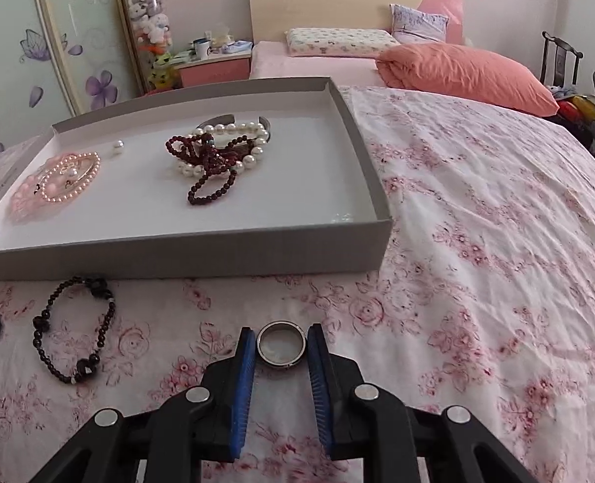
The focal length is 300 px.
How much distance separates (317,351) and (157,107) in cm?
28.8

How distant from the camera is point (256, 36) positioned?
168.4cm

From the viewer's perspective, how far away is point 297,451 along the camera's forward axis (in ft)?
0.31

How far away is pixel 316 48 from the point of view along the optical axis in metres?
1.42

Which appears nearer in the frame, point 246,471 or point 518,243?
point 246,471

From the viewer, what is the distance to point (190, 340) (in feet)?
0.41

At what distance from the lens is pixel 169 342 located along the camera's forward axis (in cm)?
12.6

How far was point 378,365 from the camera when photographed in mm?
118

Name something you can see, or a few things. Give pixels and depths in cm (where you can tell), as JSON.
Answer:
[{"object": "grey tray", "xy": [184, 258], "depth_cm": 13.4}, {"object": "metal ring", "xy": [281, 344]}, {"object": "limp black bead bracelet", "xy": [74, 329]}]

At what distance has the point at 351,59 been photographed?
140.0cm

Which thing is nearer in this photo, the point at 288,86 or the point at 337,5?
the point at 288,86

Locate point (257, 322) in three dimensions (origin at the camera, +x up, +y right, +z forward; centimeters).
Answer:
(-3.6, -1.8, 13.3)

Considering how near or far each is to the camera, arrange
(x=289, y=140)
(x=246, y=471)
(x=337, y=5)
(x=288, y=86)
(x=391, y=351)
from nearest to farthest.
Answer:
(x=246, y=471) → (x=391, y=351) → (x=289, y=140) → (x=288, y=86) → (x=337, y=5)

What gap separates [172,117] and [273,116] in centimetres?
10.5

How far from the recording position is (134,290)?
0.14 meters

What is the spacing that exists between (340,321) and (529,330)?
0.346ft

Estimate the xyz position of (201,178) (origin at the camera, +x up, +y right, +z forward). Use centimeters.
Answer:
(4.2, -6.3, 19.2)

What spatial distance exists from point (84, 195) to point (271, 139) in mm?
163
